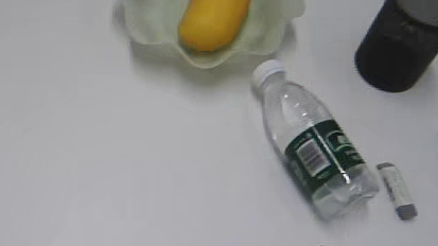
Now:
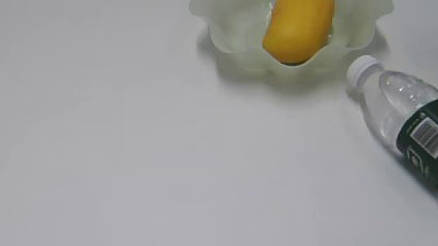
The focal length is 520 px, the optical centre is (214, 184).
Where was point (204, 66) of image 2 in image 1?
[119, 41]
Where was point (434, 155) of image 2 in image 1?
[312, 173]
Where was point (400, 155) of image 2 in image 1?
[287, 162]
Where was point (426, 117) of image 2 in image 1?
[312, 138]
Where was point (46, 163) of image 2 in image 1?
out of view
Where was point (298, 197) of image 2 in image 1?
[194, 196]
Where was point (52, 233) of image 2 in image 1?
out of view
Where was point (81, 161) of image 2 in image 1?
out of view
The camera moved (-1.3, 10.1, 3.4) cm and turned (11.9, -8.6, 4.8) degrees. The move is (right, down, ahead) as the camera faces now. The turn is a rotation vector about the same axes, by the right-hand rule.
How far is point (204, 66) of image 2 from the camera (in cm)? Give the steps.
In image 1: (119, 41)
Lens distortion: small
With the camera's turn undone = (119, 41) rotated by (-11.9, 8.6, -4.8) degrees = (193, 159)
Disparity in y = 159 - 66 = 93 px
Pixels from centre = 159 - 184 = -25 px
Depth = (focal length · move down - pixels from centre · move ahead) / disparity = (520 · 10.1 - (-25) · 3.4) / 93 = (5252 - (-85)) / 93 = 5337 / 93 = 57.4 cm
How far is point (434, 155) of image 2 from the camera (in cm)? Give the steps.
In image 1: (312, 173)
Lens distortion: small
With the camera's turn undone = (312, 173) rotated by (-11.9, 8.6, -4.8) degrees = (402, 272)
Disparity in y = 272 - 155 = 117 px
Pixels from centre = 272 - 184 = 88 px
Depth = (focal length · move down - pixels from centre · move ahead) / disparity = (520 · 10.1 - 88 · 3.4) / 117 = (5252 - 299.2) / 117 = 4952.8 / 117 = 42.3 cm
